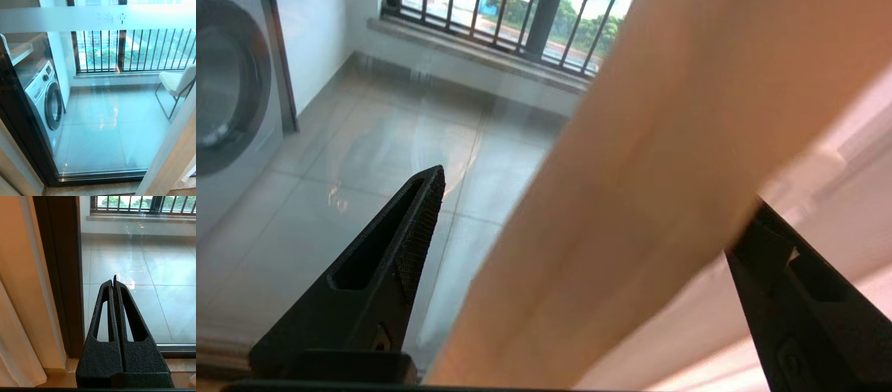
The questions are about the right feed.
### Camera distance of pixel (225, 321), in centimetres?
Close to 101.6 cm.

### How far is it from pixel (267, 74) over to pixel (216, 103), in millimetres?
About 211 mm apart.

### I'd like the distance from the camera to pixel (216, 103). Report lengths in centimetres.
It's 94.3 cm away.

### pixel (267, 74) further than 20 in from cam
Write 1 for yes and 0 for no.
1

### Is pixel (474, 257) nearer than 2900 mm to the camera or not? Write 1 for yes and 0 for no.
1

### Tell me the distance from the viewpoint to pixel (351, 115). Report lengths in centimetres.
About 163.3 cm from the camera.

